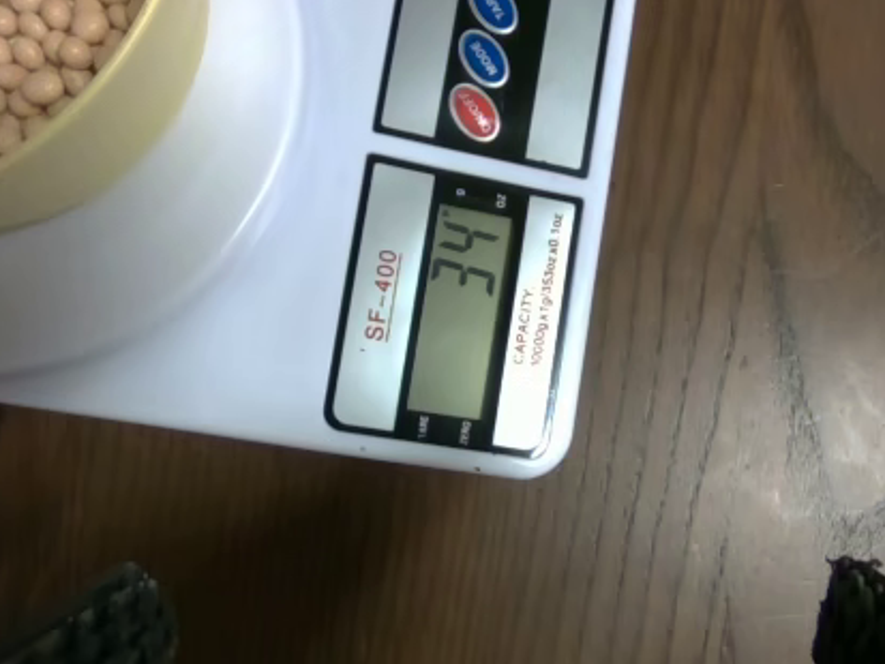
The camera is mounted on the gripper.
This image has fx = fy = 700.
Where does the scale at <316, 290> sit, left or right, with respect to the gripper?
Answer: Left.
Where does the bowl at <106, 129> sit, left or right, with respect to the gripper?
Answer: Left.
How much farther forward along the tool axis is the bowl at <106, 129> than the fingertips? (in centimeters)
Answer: 5.4 centimeters.
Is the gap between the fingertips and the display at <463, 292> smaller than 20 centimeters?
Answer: Yes.
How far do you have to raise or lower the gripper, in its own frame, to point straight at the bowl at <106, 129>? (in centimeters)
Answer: Up 5.6 centimeters.
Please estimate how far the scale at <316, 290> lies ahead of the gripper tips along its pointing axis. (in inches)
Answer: 3.4 inches.
